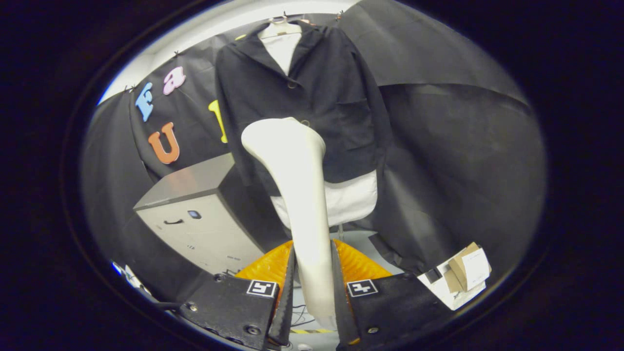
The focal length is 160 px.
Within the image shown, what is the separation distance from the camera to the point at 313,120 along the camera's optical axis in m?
0.376

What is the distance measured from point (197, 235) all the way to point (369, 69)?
849mm

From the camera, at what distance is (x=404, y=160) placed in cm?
74.3

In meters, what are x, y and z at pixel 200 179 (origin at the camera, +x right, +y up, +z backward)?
(-0.352, -0.006, -0.379)

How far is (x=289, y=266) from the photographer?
3.69 inches

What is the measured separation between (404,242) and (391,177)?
0.533 m

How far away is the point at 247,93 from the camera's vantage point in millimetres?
311

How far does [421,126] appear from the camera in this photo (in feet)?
1.651

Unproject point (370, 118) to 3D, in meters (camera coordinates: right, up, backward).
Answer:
(0.153, 0.191, -0.394)

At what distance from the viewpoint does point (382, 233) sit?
109.6 centimetres

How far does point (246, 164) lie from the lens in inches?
16.81

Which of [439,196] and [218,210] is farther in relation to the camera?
[439,196]

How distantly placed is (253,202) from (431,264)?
1092 millimetres

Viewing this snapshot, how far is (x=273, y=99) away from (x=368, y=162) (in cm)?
32.9

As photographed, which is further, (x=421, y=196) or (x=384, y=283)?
(x=421, y=196)

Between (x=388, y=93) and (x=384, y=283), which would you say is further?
(x=388, y=93)

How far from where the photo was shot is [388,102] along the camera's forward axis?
0.611m
